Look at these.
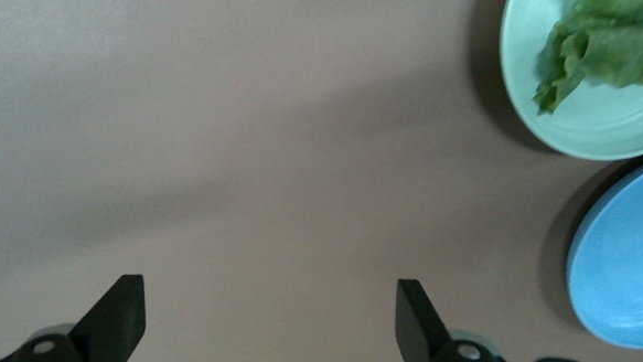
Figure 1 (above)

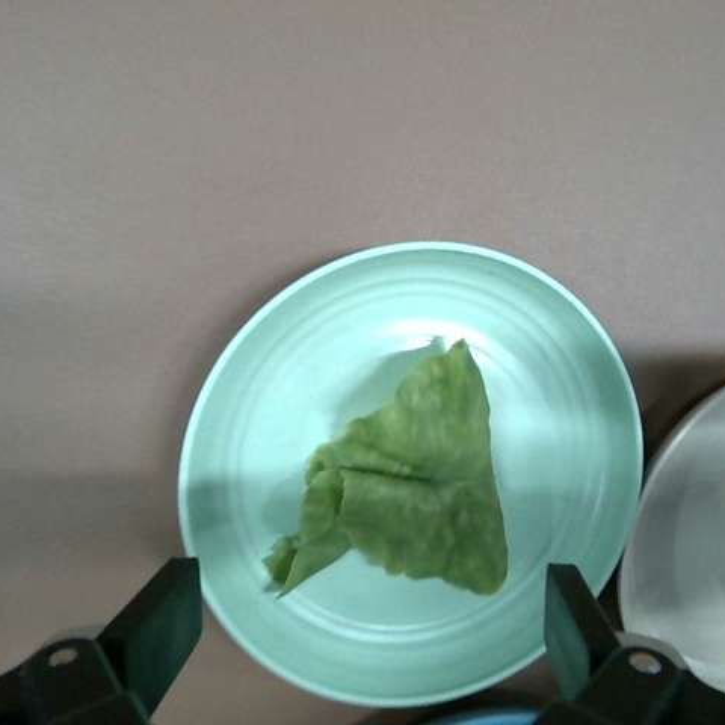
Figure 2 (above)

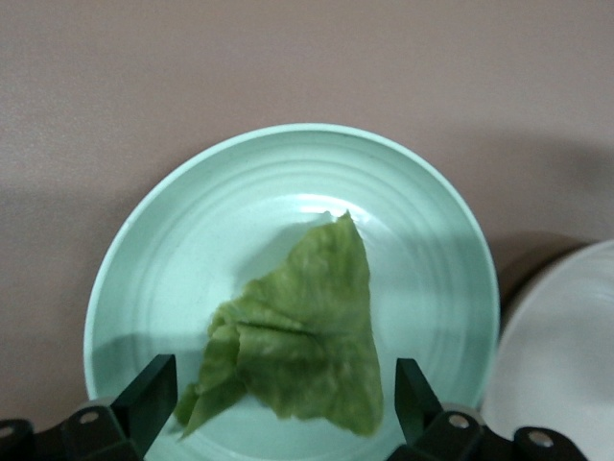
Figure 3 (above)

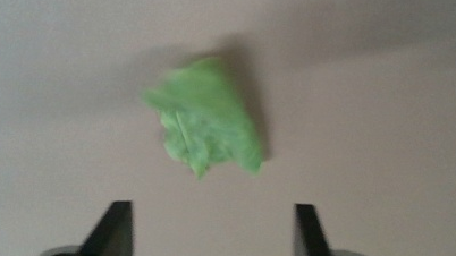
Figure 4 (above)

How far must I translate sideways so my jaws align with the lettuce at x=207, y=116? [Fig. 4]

About 13 mm left.

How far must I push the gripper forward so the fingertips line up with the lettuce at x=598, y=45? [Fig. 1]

136 mm more.

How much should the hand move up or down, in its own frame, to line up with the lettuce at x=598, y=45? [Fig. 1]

Around 113 mm up, I think.

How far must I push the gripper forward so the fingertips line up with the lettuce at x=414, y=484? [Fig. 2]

Roughly 82 mm ahead of the tips.

